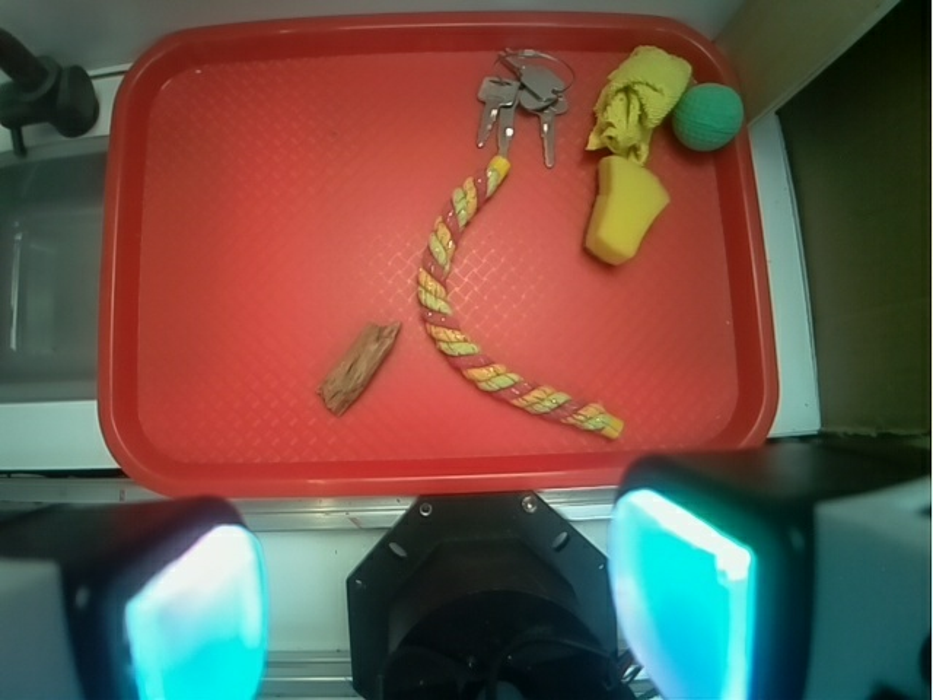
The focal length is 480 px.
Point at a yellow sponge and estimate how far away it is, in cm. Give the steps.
Pixel: (623, 212)
Opposite edges: (589, 252), (644, 167)
Span in pixels = √((644 − 589)² + (252 − 167)²) = 101 px
Real span ≈ 5.7 cm
Distance from the camera = focal length × real span / span in pixels = 480 × 5.7 / 101 = 27.1 cm
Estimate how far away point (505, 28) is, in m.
0.295
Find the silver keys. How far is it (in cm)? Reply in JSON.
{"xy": [521, 101], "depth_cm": 29.6}
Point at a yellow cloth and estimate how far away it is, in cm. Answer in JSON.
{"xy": [640, 95], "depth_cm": 26.4}
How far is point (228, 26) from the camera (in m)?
0.295
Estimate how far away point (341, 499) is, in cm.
28.3
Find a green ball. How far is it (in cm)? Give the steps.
Pixel: (709, 117)
Opposite edges: (672, 117), (744, 117)
Span in pixels = 744 − 672 = 72 px
Real span ≈ 4.1 cm
Distance from the camera = focal length × real span / span in pixels = 480 × 4.1 / 72 = 27.3 cm
